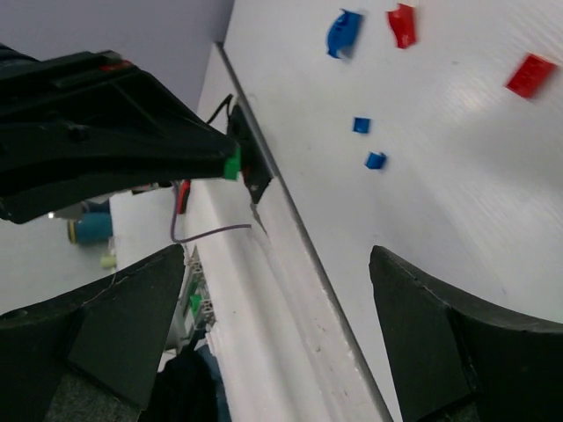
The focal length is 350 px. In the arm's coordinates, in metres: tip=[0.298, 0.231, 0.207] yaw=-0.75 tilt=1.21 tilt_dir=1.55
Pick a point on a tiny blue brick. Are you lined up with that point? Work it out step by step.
Tiny blue brick: pixel (376, 160)
Where the gripper would land if lowered vertically: (520, 222)
Gap right in the picture ≈ -0.133 m
Gap up in the picture ≈ 0.047 m
Picture right, in the arm's axes = (cos(yaw), sin(yaw)) = (cos(-0.75), sin(-0.75)) = (0.732, -0.682)
Picture up, in the arm's axes = (-sin(yaw), cos(yaw)) = (0.682, 0.732)
Move = gap right * picture right + gap up * picture up = -0.133 * (0.732, -0.682) + 0.047 * (0.682, 0.732) = (-0.065, 0.125) m
Goal = tip + move = (0.298, 0.231) + (-0.065, 0.125) = (0.233, 0.356) m
Length of the move = sqrt((-0.065)^2 + 0.125^2) = 0.141 m
Lined up (within 0.02 m)? 0.141 >= 0.02, so no
